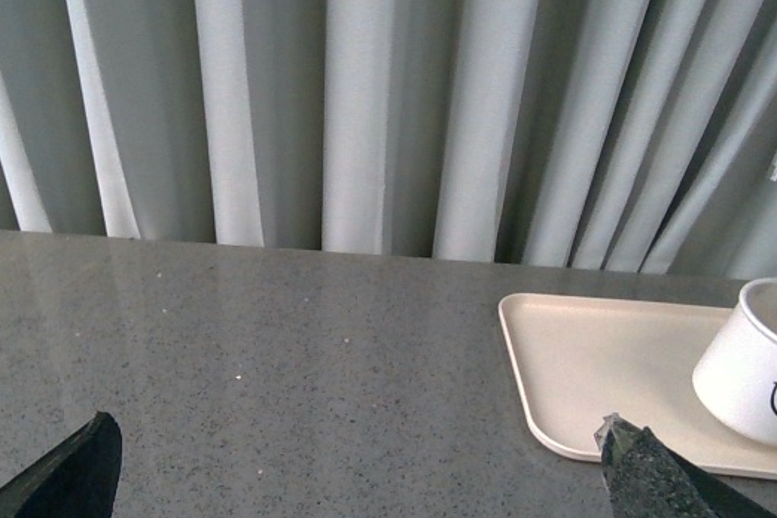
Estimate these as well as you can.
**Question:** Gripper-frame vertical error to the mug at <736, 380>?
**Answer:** Down 17.0 cm

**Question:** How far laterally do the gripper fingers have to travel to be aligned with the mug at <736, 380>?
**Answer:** Right 28.4 cm

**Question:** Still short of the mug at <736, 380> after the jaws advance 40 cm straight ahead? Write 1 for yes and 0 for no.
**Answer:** 0

